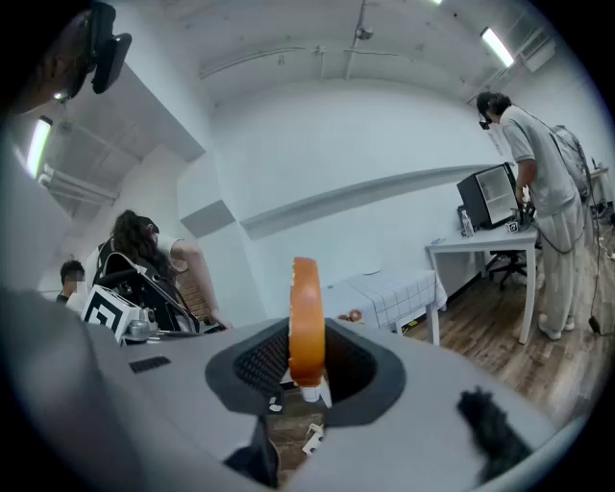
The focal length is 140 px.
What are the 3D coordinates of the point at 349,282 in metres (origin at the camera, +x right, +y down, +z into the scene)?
(0.312, 0.287, 1.049)

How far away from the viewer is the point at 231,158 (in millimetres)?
1036

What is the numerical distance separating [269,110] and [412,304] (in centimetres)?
187.9

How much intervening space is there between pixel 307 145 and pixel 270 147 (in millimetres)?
309

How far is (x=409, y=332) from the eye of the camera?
45.00 inches

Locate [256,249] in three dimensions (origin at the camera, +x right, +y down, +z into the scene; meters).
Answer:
(-0.428, 0.044, 1.159)

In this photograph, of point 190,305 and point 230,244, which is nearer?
point 230,244

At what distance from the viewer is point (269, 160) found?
103.9 cm

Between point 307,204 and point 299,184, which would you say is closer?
point 299,184

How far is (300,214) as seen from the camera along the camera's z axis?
118.4 centimetres

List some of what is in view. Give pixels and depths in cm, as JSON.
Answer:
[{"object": "slice", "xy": [306, 316], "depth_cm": 9.1}]

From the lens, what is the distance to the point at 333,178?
41.04 inches

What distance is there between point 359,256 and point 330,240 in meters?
0.283

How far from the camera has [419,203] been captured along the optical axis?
120.9cm

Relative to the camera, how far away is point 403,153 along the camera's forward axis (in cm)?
108.3

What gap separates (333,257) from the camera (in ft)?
3.815

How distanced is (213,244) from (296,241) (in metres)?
0.630

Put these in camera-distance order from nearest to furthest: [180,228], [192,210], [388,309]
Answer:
[388,309] → [192,210] → [180,228]
